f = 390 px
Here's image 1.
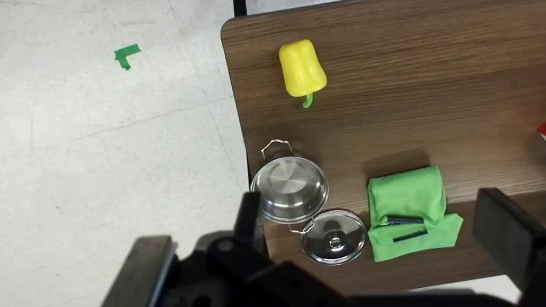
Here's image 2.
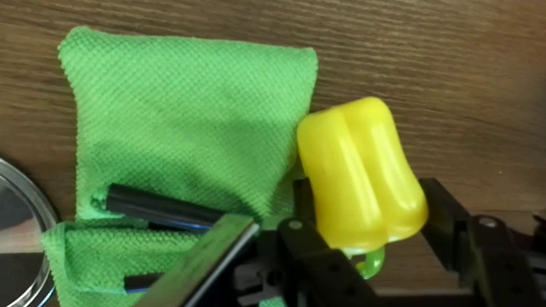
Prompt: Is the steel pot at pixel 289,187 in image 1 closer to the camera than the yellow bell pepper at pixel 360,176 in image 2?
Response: no

